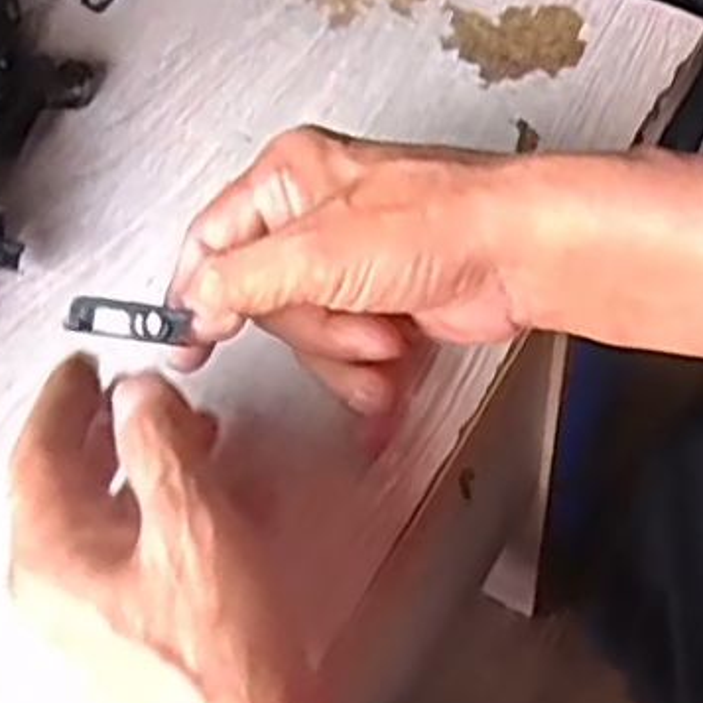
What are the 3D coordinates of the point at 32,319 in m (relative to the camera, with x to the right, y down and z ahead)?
(-0.124, -0.011, 0.452)

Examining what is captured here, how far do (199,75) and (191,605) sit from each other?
0.28m

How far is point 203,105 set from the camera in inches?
19.54

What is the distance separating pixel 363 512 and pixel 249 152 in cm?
17.1

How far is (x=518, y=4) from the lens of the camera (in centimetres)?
50.6

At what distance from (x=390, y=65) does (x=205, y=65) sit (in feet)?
0.27

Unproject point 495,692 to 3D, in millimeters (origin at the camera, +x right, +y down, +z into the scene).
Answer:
(148, 351, 1132)

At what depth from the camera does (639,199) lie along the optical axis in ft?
1.11

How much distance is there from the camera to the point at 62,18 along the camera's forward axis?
530 mm

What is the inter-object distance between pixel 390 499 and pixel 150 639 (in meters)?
0.13

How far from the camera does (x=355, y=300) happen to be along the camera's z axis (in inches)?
14.03

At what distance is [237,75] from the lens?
503mm

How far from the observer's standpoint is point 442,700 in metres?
1.11

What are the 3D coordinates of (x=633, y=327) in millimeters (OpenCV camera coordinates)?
(91, -7, 363)

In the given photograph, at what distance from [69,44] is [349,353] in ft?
0.75

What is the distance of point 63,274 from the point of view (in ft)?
1.51

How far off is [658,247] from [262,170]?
0.428ft

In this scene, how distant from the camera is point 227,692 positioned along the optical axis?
0.29 m
